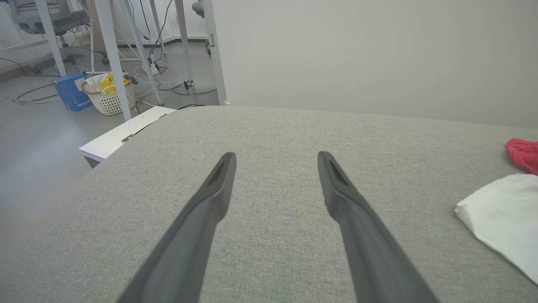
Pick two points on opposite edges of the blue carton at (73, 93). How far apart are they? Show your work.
Actual span ≈ 21.5 cm
Edge pixels: (67, 74), (79, 110)
Apparent span = √((79 - 67)² + (110 - 74)²) = 38 px
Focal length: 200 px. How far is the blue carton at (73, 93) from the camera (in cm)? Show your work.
Distance from the camera = focal length × actual span / apparent span = 200 × 21.5 / 38 = 113.2 cm
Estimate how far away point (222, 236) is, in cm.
18.8
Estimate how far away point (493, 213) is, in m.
0.185
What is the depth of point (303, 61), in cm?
57.1
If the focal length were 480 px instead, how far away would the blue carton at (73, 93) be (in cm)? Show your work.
Distance from the camera = focal length × actual span / apparent span = 480 × 21.5 / 38 = 271.6 cm
